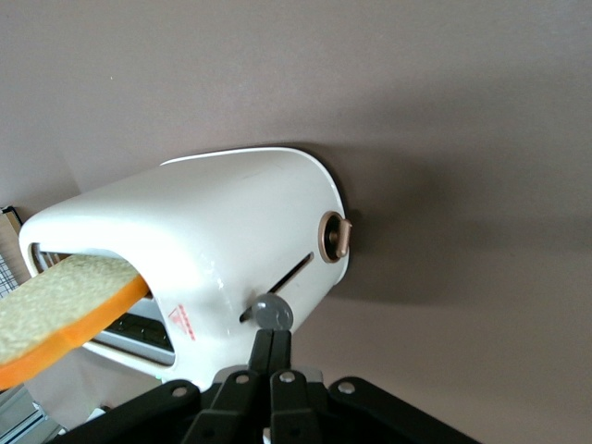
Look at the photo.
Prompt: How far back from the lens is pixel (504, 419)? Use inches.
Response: Approximately 12.0 inches

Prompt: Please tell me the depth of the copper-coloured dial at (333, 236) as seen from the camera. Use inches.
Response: Approximately 10.5 inches

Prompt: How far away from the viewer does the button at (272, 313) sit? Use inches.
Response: Approximately 7.2 inches

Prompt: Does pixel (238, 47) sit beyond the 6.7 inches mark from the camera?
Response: Yes

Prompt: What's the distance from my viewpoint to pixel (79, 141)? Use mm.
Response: Approximately 463 millimetres

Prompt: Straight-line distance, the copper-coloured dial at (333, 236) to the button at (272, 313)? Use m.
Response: Approximately 0.098 metres

